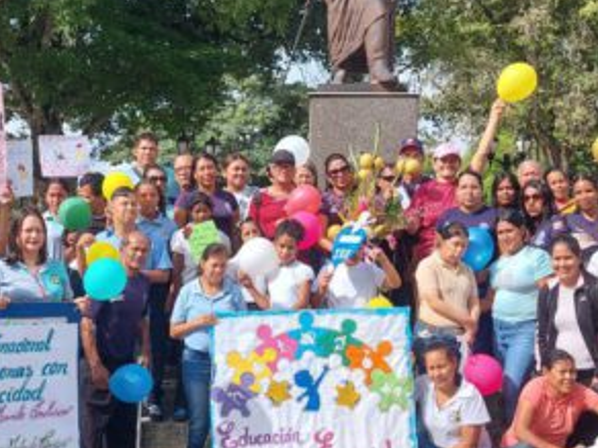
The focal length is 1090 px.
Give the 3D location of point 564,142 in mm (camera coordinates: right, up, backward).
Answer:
(6793, 2101, -28148)

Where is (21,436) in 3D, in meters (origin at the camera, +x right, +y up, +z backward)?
(-1.59, -1.22, -6.18)

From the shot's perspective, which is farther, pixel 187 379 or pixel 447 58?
pixel 447 58

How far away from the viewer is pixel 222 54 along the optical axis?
25.8 meters

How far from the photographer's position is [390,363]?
22.2ft

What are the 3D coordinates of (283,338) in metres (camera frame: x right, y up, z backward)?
(-0.10, -0.71, -6.70)

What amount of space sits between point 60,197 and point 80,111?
1751 cm

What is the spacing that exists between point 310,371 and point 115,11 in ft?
64.3

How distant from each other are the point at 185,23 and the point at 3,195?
20.9m

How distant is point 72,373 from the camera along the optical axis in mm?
6486

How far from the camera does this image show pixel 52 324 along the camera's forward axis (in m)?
6.35

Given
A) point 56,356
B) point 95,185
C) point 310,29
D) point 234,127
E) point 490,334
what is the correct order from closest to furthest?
point 56,356, point 490,334, point 95,185, point 234,127, point 310,29

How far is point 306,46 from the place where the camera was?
2964 cm

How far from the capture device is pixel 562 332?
6.65m

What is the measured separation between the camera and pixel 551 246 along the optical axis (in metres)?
6.92

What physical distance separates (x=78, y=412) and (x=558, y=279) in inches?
120

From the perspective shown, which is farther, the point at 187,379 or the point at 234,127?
the point at 234,127

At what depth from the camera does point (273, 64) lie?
3030cm

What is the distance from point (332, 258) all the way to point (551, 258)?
145 cm

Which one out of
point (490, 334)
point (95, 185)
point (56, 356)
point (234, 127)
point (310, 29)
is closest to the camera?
point (56, 356)

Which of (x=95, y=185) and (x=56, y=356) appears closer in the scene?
(x=56, y=356)

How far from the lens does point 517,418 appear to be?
20.8 ft

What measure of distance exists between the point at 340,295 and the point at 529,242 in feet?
5.51
